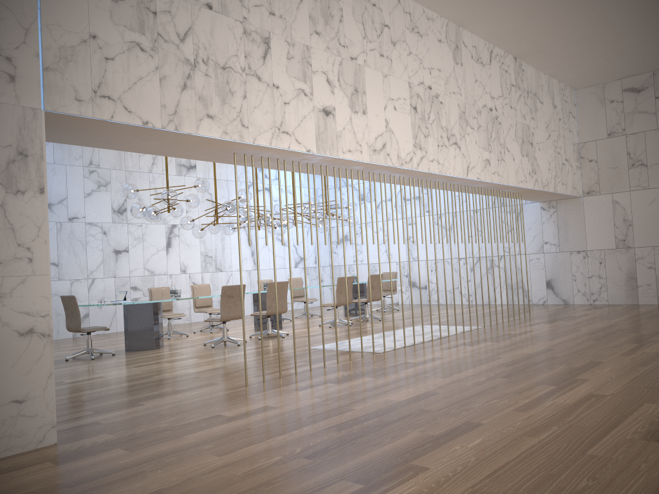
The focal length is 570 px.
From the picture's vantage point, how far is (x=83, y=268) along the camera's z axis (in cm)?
1253

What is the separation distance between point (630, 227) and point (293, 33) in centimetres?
955

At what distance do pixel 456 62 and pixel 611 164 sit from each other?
575 cm

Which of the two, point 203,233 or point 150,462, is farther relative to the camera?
point 203,233

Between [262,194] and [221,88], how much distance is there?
11015 millimetres

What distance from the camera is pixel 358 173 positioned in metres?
7.53

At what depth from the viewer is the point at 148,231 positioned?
13776mm

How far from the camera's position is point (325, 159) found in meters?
6.95

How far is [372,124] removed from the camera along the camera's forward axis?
24.2 ft

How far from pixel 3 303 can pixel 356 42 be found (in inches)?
202

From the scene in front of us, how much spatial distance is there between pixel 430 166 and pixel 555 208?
21.7ft

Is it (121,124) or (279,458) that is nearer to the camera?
(279,458)

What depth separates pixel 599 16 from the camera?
9.23m

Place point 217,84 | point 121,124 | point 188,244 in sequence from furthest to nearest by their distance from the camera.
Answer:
point 188,244 > point 217,84 > point 121,124

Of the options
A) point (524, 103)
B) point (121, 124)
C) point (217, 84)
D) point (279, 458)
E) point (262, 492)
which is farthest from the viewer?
point (524, 103)

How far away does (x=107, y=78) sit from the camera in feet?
15.5

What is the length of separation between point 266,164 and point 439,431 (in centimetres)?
414

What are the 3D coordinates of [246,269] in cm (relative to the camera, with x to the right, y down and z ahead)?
(-231, 64, 1595)

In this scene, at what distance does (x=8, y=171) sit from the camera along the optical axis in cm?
410

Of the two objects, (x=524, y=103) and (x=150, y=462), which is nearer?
(x=150, y=462)

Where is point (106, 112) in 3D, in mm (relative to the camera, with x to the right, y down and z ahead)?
(-1830, -1101, 4684)

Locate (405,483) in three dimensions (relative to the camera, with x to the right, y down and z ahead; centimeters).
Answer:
(41, 127, 307)

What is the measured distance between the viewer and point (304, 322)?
12774mm
